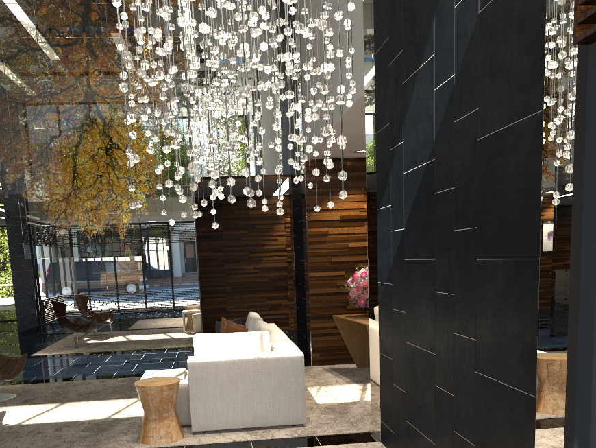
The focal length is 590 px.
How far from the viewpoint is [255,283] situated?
12.3m

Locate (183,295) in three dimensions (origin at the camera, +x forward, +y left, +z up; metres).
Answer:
(9.21, 1.80, -1.10)

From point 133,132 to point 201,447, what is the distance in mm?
2737

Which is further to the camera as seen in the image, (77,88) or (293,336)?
(293,336)

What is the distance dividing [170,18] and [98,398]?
441 cm

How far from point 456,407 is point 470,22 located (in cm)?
191

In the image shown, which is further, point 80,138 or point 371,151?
point 80,138

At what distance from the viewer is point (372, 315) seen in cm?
485

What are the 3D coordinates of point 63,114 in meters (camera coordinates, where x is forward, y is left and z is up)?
(8.25, 3.13, 1.41)

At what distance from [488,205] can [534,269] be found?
19.9 inches

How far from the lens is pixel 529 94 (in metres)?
2.52

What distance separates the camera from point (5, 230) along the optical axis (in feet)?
57.5

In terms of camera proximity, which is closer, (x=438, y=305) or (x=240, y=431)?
(x=438, y=305)

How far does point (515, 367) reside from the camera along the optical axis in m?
2.52

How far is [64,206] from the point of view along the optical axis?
26.8 ft

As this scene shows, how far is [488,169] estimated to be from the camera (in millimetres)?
2851

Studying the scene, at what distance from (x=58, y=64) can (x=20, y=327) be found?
3.81 m

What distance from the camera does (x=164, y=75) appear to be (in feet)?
9.46

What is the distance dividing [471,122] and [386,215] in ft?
4.84

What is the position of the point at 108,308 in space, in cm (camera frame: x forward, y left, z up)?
(905, 295, -129)

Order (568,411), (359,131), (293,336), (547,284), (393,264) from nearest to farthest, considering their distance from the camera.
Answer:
(568,411)
(547,284)
(393,264)
(359,131)
(293,336)

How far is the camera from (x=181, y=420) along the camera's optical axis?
5159mm

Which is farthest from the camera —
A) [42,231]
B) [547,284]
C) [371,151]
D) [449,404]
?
[42,231]
